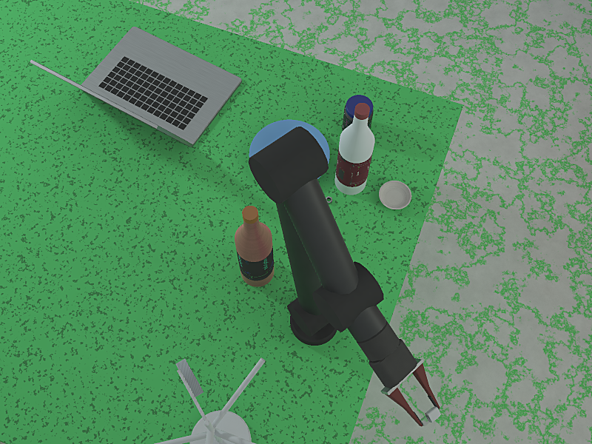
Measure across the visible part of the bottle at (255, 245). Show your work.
True span ≈ 7.2 cm
Edges: (236, 247), (272, 244)
Apparent span = √((272 - 236)² + (247 - 244)²) = 36 px
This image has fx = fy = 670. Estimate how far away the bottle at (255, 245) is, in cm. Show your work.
Distance from the camera = focal length · true span / apparent span = 670 · 7.2 / 36 = 134.0 cm
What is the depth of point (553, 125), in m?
2.527
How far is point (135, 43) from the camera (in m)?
1.781
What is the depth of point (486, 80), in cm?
261.5
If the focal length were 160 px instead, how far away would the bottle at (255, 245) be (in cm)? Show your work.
Distance from the camera = focal length · true span / apparent span = 160 · 7.2 / 36 = 32.0 cm
